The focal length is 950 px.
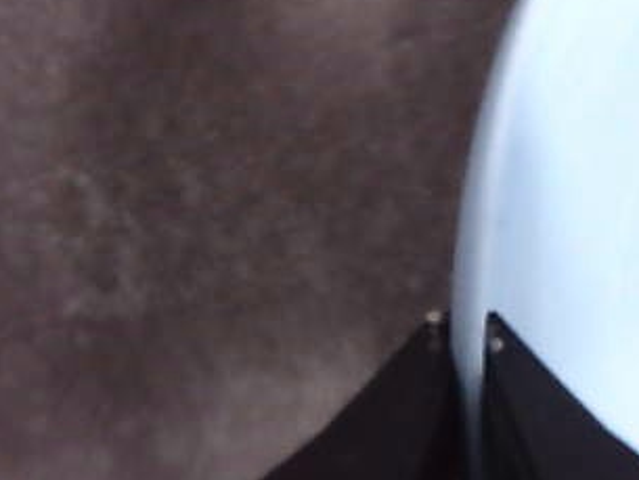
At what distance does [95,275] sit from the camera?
0.517ft

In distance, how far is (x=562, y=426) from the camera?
0.314 ft

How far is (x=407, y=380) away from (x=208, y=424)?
58mm

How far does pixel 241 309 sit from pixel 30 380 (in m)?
0.033

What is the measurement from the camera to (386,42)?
0.163 meters

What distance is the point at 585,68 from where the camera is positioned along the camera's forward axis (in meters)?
0.147

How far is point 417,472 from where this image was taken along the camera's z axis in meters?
0.094

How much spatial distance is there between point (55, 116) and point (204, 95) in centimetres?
2.3

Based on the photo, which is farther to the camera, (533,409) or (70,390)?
(70,390)

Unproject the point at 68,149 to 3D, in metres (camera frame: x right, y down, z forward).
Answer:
(-0.039, -0.014, 0.157)

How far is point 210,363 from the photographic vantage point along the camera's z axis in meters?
0.160

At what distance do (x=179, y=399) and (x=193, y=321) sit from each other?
12mm

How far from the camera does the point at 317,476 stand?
0.091 metres

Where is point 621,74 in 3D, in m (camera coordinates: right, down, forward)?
(0.049, -0.027, 0.150)

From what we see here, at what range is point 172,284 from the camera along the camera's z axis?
0.159m

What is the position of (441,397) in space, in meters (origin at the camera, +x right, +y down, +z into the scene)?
(0.014, 0.018, 0.107)

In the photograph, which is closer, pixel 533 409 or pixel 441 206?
pixel 533 409

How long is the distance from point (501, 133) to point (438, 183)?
0.083 feet

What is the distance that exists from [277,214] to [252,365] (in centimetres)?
2.5

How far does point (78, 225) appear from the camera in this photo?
15.7 centimetres
